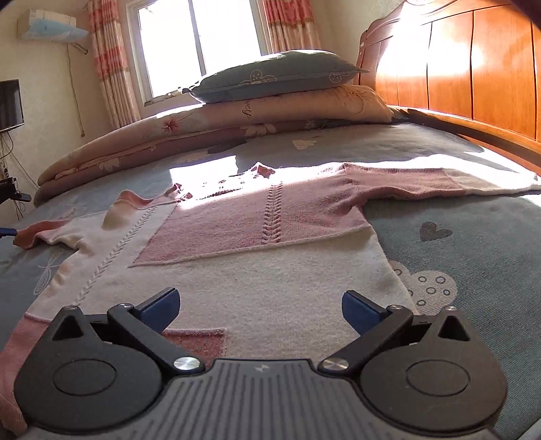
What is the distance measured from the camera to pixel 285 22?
70.36 inches

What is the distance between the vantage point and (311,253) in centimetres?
24.3

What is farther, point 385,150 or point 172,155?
point 172,155

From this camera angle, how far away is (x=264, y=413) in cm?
4.0

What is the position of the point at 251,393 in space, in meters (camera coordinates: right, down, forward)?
(-0.002, 0.035, 0.046)

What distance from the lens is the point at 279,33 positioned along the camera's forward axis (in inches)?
72.52

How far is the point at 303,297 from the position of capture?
7.72 inches

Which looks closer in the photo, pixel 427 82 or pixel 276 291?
pixel 276 291

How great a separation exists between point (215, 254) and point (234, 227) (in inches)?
2.22

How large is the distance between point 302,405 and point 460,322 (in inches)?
2.54

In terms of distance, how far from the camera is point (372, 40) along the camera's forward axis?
1108 millimetres

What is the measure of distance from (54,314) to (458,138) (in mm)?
1019

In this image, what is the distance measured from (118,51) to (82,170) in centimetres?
189.9

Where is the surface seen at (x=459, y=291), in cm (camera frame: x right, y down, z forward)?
(16.7, 5.0, 16.0)

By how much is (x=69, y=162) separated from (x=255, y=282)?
4.611 ft

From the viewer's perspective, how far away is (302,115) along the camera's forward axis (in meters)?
0.92

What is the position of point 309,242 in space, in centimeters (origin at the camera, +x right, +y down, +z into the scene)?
(4.9, 1.1, 25.6)

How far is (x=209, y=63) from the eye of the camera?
87.74 inches

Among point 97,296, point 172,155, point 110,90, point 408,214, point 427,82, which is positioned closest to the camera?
point 97,296

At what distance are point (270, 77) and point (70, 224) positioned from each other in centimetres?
84.4

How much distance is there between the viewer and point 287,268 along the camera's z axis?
0.23 metres

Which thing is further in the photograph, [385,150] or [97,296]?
[385,150]

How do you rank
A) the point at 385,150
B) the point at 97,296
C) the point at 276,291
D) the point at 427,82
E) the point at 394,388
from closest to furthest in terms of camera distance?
1. the point at 394,388
2. the point at 276,291
3. the point at 97,296
4. the point at 385,150
5. the point at 427,82
